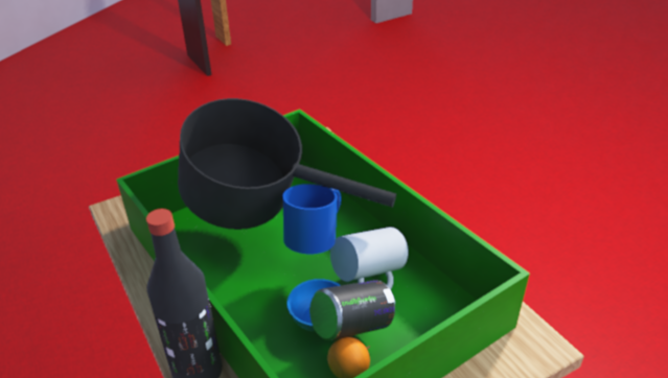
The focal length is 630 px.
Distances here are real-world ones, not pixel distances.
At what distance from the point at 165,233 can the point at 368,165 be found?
0.49 m

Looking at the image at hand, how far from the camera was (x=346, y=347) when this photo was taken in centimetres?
88.3

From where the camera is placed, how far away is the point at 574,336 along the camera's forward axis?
2143mm

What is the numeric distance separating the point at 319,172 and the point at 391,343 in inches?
11.44

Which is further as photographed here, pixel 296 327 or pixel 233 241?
pixel 233 241

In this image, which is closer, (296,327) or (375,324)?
(375,324)

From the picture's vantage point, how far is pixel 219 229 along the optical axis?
118.4cm

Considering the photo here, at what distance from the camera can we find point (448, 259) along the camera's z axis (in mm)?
1055

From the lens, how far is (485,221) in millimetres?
2624

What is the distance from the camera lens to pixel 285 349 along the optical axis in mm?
958

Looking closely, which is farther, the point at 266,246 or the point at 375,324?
the point at 266,246

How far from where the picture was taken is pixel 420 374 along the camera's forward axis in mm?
867

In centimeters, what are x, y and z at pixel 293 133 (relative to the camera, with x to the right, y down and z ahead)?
(-7.0, -9.6, 107.4)

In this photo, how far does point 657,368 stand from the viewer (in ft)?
6.69

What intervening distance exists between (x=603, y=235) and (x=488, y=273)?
69.98 inches

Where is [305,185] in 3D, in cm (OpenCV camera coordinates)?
(-4.6, -0.6, 102.2)

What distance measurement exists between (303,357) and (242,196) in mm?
265
